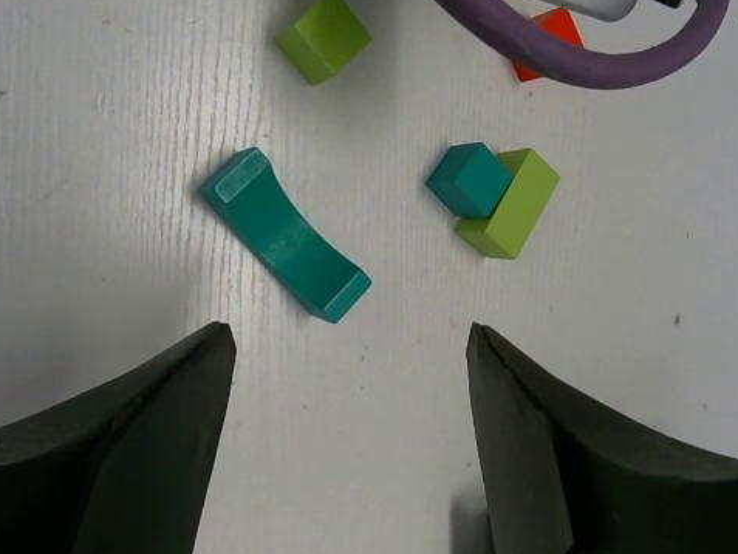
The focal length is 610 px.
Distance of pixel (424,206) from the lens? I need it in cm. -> ~29.5 cm.
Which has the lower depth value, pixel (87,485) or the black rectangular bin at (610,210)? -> Can't see any black rectangular bin.
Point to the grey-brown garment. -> Not in frame.
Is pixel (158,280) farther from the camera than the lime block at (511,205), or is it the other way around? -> The lime block at (511,205).
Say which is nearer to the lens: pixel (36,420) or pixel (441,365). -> Pixel (36,420).
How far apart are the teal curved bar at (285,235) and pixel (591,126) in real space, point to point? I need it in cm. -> ~19.8 cm.
